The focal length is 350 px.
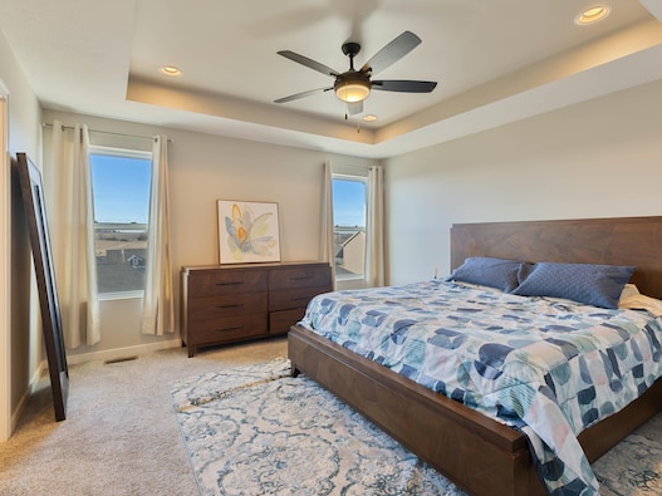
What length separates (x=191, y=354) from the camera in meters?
3.57

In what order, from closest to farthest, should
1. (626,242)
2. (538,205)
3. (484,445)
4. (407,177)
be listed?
(484,445)
(626,242)
(538,205)
(407,177)

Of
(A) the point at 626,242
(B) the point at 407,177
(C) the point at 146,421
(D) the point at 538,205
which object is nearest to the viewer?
(C) the point at 146,421

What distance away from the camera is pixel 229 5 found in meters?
2.14

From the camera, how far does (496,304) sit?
8.79ft

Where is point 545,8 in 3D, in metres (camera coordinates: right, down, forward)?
(1.35, -1.51, 2.11)

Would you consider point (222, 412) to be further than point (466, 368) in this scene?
Yes

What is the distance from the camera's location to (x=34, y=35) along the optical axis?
82.5 inches

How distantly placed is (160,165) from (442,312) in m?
3.21

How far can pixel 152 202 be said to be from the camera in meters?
3.71

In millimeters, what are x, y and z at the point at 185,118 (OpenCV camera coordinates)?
(-1496, -1337, 3549)

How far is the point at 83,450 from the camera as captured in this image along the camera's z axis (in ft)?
6.72

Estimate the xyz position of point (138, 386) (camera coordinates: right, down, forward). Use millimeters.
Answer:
(-1597, 1148, 2927)

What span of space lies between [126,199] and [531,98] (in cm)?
414

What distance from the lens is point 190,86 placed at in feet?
10.7

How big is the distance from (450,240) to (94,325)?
4.03m

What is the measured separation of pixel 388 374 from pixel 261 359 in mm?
1824

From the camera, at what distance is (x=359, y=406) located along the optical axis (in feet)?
7.34

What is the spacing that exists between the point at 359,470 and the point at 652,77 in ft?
11.5

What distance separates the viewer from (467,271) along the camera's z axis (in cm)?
360

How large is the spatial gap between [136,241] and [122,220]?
0.86 ft

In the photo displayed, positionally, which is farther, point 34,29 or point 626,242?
point 626,242

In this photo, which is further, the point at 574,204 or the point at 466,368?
the point at 574,204
